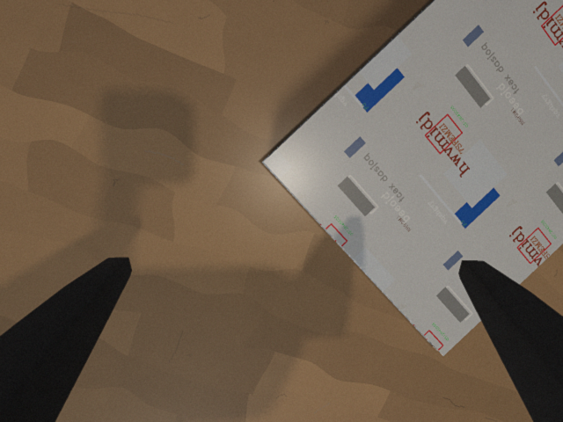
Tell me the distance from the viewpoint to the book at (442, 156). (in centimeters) 21.8 cm
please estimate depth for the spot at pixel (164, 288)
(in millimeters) 224 mm
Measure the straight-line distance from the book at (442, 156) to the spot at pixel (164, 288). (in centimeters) 17.6 cm
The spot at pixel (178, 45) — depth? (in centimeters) 20.9 cm
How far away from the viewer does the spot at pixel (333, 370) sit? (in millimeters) 243 mm
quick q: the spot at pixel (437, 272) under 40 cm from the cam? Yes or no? yes
